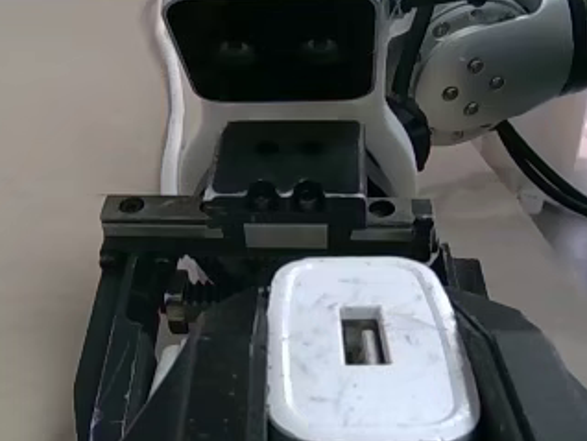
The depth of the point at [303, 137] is 0.177 m.
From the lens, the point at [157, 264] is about 0.176 m away.
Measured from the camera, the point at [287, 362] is 0.078 m away.
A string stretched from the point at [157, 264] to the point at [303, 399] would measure 0.108 m.
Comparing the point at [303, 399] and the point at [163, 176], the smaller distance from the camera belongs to the point at [303, 399].
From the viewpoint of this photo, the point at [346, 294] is 0.088 m away.
